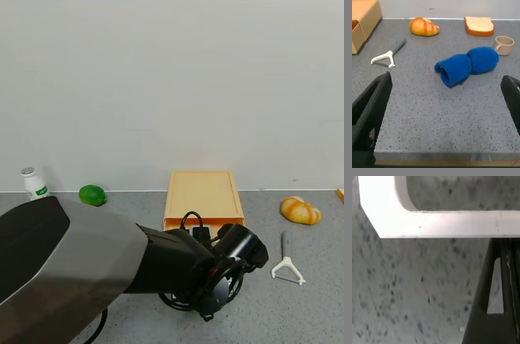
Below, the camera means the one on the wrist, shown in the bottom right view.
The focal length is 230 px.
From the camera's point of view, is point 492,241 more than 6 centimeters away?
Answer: yes
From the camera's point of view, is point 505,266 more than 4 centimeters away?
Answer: yes
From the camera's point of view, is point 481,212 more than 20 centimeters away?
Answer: no
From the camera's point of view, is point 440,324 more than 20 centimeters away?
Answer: no
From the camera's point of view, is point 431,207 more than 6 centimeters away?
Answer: yes
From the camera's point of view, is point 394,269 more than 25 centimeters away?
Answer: no
